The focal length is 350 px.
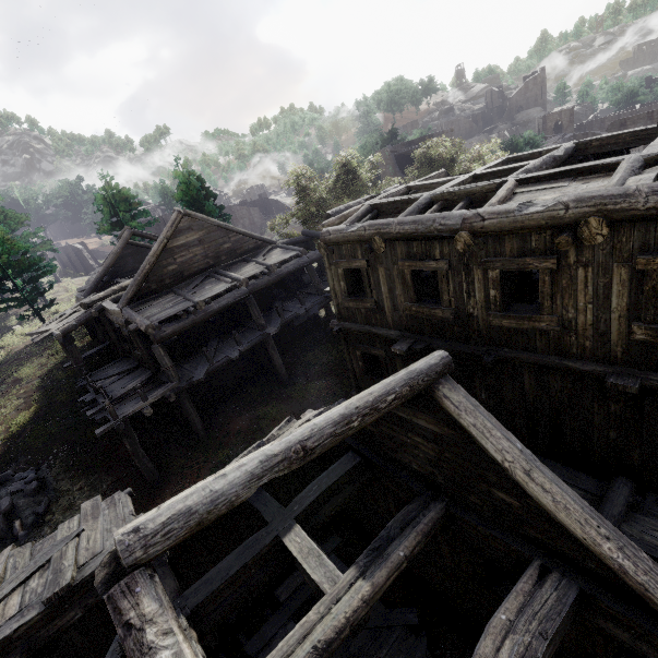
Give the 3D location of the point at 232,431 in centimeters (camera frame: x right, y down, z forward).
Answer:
(-438, 468, 1600)

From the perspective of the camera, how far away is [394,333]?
31.3 ft

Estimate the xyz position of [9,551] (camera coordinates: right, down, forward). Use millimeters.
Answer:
(-7981, 5559, 8841)

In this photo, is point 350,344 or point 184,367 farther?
point 184,367

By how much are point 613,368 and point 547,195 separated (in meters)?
3.40

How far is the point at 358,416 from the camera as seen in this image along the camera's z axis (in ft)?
15.9

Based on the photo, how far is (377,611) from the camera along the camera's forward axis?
9525mm

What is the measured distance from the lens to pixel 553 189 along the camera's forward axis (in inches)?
274

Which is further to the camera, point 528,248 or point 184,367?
point 184,367

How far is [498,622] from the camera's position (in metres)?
4.65

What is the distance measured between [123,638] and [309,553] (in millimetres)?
3665

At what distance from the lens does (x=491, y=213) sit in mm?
6412

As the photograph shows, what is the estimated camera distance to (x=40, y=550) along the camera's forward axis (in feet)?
27.9

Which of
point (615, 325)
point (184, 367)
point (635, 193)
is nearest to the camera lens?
point (635, 193)

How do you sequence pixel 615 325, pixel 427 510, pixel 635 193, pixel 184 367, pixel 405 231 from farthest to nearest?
pixel 184 367 > pixel 405 231 > pixel 427 510 > pixel 615 325 > pixel 635 193

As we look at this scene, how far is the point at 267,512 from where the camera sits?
7306 millimetres

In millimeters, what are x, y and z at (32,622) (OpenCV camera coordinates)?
(-5600, 5540, 6678)

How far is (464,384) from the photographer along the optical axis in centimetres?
865

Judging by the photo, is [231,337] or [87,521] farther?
[231,337]

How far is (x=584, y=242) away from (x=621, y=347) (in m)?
1.91

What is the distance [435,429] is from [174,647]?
4586mm

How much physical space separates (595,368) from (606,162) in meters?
3.91

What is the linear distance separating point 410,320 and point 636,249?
4.74 m
